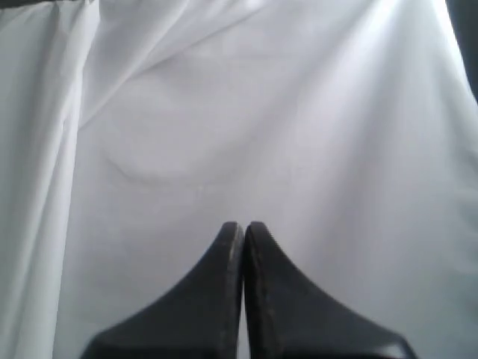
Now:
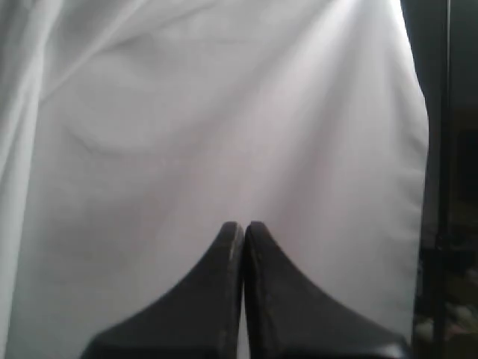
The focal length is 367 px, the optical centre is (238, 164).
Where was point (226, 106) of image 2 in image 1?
[263, 127]
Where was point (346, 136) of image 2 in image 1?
[395, 154]
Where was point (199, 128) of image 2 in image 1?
[236, 151]
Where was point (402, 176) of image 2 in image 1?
[461, 197]
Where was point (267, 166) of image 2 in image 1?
[309, 189]
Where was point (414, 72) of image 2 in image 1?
[466, 80]
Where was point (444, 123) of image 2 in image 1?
out of view
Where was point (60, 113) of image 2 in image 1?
[99, 141]
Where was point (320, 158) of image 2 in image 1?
[366, 179]
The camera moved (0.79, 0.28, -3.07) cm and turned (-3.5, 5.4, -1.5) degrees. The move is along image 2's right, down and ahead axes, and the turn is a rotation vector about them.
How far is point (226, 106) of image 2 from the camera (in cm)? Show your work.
Same point in image 1: (263, 127)
Lens distortion: small
Corrected for the turn = (263, 127) rotated by (3.5, -5.4, 1.5) degrees = (230, 104)
Parallax in x = 230 - 226 = 4 px, too small to triangulate
Depth by eye ≈ 76.9 cm
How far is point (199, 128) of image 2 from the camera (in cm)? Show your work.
Same point in image 1: (236, 151)
Lens distortion: small
Corrected for the turn = (236, 151) rotated by (3.5, -5.4, 1.5) degrees = (202, 128)
Parallax in x = 202 - 199 = 3 px, too small to triangulate
Depth by eye ≈ 76.2 cm
